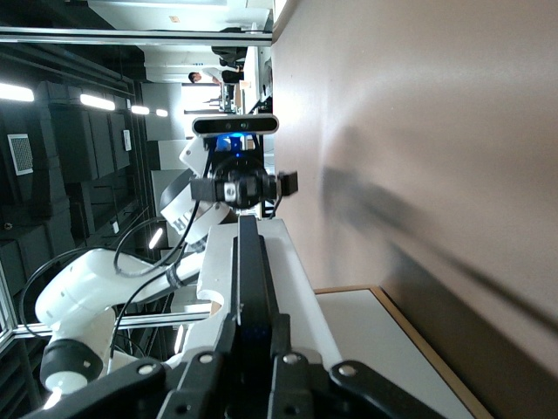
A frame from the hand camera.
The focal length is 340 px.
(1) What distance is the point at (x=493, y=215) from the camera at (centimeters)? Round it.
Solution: 24
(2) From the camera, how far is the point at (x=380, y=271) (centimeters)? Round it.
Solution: 44
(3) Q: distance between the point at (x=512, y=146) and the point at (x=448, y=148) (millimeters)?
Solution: 71
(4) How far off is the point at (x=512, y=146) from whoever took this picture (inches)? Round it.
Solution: 8
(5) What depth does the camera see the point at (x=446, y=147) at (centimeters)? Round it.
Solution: 28
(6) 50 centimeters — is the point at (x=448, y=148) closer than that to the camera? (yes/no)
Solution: yes
